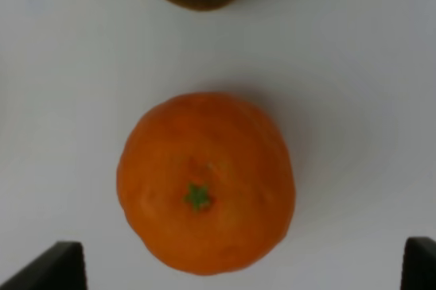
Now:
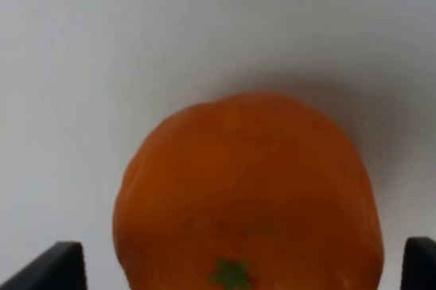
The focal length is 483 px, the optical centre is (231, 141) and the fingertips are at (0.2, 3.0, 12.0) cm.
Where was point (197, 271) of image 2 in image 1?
[175, 193]
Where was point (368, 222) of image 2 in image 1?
[285, 168]
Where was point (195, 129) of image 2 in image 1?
[175, 106]
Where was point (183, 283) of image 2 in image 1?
[165, 202]
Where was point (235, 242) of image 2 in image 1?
[199, 173]
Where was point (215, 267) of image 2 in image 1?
[186, 190]
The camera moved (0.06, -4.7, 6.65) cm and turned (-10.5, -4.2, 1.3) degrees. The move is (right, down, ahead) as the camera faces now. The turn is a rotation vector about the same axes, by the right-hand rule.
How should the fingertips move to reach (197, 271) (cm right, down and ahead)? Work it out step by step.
In image 1: (175, 193)
Lens distortion: small
Without the rotation = (175, 193) rotated by (10.5, 4.2, -1.3) degrees = (211, 105)
Disparity in y = 105 - 271 = -166 px
Pixels from centre = 105 - 141 = -36 px
Depth = (focal length * move down - pixels from centre * move ahead) / disparity = (483 * (-4.7) - (-36) * 6.65) / (-166) = (-2270.1 - (-239.4)) / (-166) = -2030.7 / (-166) = 12.2 cm
Right of the camera = (x - centre x) * depth / focal length = (197 - 231) * 12.2 / 483 = -0.9 cm
Down from the camera = (y - centre y) * depth / focal length = (271 - 141) * 12.2 / 483 = 3.3 cm
From the fingertips = (right, down, depth) - fingertips = (-0.9, 3.3, 12.2) - (0.2, 3.0, 12.0) = (-1.1, 0.3, 0.2) cm
Between the fingers? yes
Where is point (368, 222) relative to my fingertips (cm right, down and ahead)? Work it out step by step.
In image 1: (285, 168)
Lens distortion: small
Without the rotation = (285, 168) rotated by (10.5, 4.2, -1.3) degrees = (321, 77)
Disparity in y = 77 - 222 = -145 px
Pixels from centre = 77 - 141 = -64 px
Depth = (focal length * move down - pixels from centre * move ahead) / disparity = (483 * (-4.7) - (-64) * 6.65) / (-145) = (-2270.1 - (-425.6)) / (-145) = -1844.5 / (-145) = 12.7 cm
Right of the camera = (x - centre x) * depth / focal length = (368 - 231) * 12.7 / 483 = 3.6 cm
Down from the camera = (y - centre y) * depth / focal length = (222 - 141) * 12.7 / 483 = 2.1 cm
From the fingertips = (right, down, depth) - fingertips = (3.6, 2.1, 12.7) - (0.2, 3.0, 12.0) = (3.4, -0.9, 0.7) cm
Between the fingers? maybe
